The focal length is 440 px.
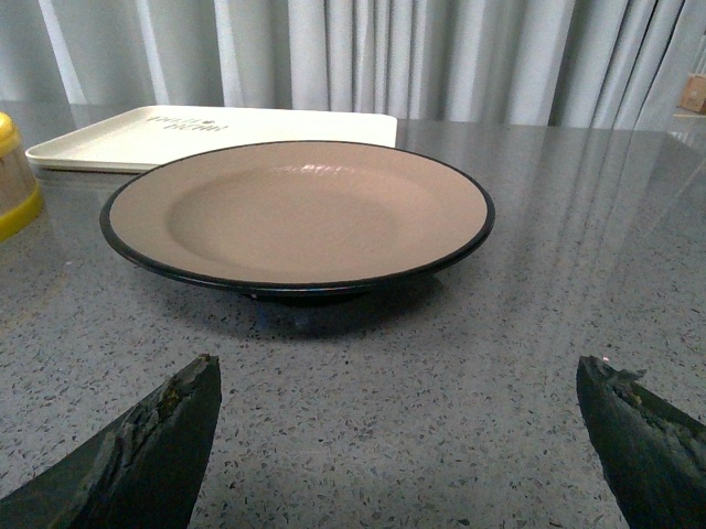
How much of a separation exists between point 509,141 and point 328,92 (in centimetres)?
28.6

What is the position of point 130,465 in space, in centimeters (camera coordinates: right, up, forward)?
(-3.4, -3.0, 6.6)

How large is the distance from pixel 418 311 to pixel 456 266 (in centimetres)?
6.1

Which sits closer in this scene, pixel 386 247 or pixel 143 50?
pixel 386 247

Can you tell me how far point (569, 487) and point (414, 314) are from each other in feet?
0.36

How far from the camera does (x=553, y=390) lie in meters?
0.19

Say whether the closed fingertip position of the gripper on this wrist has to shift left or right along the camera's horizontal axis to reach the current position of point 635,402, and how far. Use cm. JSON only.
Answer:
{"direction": "right", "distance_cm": 4.5}

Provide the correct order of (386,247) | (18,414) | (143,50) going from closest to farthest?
(18,414) < (386,247) < (143,50)

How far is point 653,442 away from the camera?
76 millimetres

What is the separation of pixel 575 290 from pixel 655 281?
0.06 m

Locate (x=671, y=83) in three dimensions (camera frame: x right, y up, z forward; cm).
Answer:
(45.0, 26.5, 61.7)

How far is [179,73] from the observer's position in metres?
0.70

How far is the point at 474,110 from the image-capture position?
0.68m

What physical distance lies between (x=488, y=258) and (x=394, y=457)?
176 mm

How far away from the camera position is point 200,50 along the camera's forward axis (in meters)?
0.70

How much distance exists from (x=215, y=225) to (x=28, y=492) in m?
0.23

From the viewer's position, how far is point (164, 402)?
79 mm

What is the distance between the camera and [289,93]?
71.0cm

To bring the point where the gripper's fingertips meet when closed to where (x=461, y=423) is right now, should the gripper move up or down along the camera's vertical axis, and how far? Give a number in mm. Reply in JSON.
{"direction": "down", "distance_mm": 40}

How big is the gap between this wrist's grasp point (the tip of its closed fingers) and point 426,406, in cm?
9.4

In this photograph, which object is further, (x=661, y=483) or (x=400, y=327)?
(x=400, y=327)

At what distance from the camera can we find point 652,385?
0.20m

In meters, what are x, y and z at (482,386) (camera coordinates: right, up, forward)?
(0.058, -0.052, 0.195)

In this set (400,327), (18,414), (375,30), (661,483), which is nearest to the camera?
(661,483)

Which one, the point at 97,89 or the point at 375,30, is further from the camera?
the point at 97,89

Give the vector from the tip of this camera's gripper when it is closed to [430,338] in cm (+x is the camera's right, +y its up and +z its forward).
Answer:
(3.1, -1.2, 12.3)

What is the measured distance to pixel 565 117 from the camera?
674 millimetres
